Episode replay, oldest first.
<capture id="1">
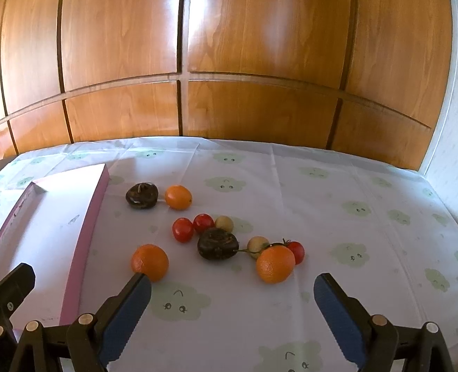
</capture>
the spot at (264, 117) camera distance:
0.493 m
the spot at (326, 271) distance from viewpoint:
0.222 m
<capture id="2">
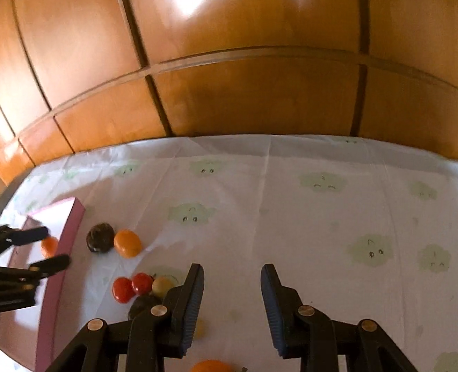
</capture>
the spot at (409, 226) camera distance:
0.207 m
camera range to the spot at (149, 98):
0.396 m
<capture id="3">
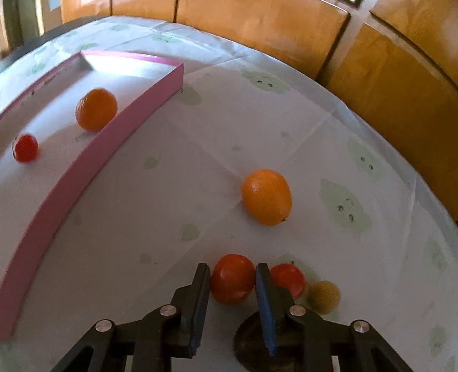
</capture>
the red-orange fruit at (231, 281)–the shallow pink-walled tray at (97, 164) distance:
0.127 m
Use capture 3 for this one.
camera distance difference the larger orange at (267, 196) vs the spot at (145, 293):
0.026 m
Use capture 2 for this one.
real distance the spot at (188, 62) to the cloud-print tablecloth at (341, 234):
0.359 m
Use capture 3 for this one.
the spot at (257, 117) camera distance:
0.215 m
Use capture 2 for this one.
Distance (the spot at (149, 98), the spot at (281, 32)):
0.280 m
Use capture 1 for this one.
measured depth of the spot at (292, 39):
0.380 m
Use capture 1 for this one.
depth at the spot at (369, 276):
0.214 m
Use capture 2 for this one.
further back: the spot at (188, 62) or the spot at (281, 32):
the spot at (188, 62)
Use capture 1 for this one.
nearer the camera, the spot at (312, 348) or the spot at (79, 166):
the spot at (312, 348)
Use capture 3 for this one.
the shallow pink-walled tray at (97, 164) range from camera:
0.140 m
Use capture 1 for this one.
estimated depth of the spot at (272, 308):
0.183 m
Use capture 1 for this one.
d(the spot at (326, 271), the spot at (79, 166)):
0.502 m
